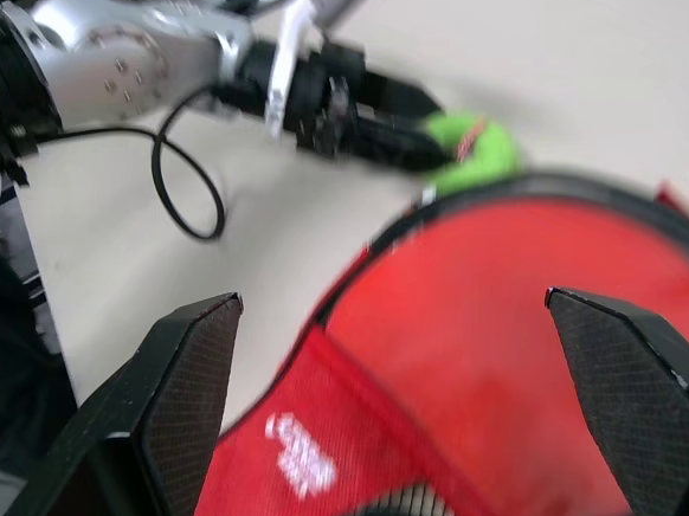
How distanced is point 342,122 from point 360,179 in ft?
0.146

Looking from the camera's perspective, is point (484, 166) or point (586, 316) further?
point (484, 166)

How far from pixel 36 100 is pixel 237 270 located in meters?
0.140

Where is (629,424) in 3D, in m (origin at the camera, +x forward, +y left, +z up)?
(0.074, -0.046, -0.027)

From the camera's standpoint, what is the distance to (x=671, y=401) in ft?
0.213

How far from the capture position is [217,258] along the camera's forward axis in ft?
1.023

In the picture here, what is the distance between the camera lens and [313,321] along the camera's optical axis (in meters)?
0.234

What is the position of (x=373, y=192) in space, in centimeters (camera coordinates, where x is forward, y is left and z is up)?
(30.7, -1.9, 4.3)

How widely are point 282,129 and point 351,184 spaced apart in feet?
0.190

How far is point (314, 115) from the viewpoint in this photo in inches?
11.40

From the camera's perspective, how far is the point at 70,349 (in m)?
0.304

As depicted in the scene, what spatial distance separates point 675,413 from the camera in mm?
64

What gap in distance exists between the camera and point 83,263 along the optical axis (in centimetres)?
35.9

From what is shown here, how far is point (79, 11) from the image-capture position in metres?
0.244

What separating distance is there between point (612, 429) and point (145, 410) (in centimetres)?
7.5

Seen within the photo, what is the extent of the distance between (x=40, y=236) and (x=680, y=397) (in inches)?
18.73

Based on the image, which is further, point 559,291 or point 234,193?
point 234,193

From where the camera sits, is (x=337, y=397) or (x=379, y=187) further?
(x=379, y=187)

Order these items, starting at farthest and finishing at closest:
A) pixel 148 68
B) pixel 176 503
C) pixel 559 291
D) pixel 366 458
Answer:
pixel 148 68
pixel 366 458
pixel 559 291
pixel 176 503

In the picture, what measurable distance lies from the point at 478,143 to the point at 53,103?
240mm

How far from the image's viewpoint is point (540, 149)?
287 millimetres

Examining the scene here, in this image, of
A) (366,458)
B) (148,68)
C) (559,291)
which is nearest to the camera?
(559,291)

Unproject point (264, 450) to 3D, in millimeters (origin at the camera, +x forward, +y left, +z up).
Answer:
(202, 35, -85)
